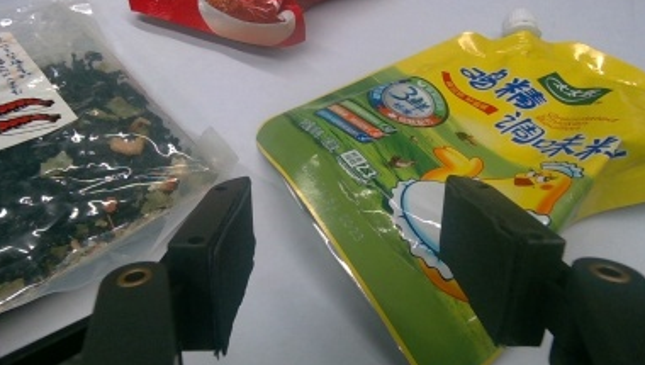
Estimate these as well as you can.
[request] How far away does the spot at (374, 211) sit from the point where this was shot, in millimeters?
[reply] I'd say 140 millimeters.
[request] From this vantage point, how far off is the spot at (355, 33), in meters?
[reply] Depth: 0.259 meters.
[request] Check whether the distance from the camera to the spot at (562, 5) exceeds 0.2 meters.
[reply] yes
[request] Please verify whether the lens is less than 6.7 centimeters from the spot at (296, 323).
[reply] no
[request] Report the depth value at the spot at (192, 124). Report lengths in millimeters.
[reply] Looks like 202 millimeters.
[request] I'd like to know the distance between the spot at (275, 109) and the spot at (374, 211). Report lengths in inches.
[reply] Close to 3.9 inches.
